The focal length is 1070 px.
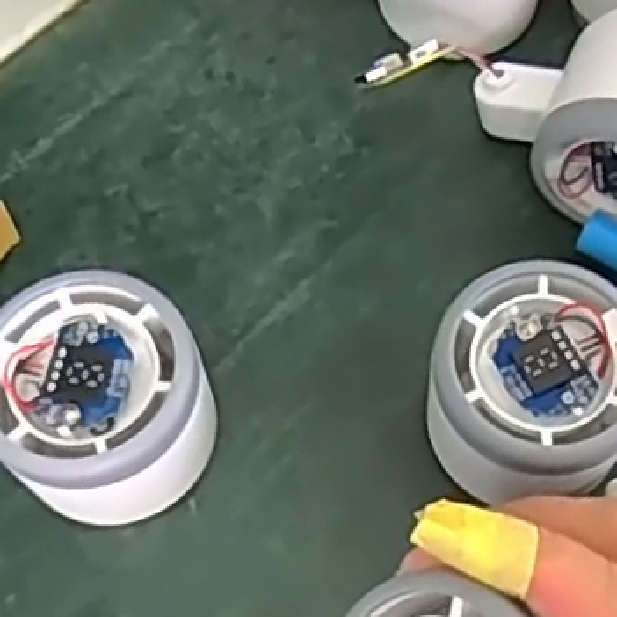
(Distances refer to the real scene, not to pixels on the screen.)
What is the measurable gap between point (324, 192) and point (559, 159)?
0.080 metres

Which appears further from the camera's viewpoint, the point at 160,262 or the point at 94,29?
the point at 94,29

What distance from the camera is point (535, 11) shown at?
373 millimetres

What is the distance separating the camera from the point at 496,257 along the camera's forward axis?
347 millimetres

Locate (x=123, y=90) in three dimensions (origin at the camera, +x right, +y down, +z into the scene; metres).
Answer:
(-0.065, -0.077, 0.383)

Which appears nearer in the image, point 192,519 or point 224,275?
point 192,519

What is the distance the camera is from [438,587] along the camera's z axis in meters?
0.227

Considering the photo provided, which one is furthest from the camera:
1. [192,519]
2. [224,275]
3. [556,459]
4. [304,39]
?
[304,39]

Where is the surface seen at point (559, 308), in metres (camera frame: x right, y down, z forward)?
(0.069, 0.000, 0.289)

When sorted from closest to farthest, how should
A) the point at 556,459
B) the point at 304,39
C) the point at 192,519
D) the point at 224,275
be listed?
the point at 556,459 < the point at 192,519 < the point at 224,275 < the point at 304,39

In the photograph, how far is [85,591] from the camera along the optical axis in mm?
312

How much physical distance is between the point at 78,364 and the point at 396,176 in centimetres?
13.2

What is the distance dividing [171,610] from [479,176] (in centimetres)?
17.1

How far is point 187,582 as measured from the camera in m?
0.311

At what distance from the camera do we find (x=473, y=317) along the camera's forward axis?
288mm

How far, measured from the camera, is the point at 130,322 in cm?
29.4

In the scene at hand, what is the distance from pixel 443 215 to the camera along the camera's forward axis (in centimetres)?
35.6

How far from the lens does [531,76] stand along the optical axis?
34.7 cm

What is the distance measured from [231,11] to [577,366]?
19.8 cm

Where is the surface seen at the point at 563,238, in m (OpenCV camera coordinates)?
(0.083, -0.023, 0.345)

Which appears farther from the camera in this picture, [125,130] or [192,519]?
[125,130]

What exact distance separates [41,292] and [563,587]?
161 mm

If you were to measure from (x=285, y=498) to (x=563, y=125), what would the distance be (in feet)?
0.467
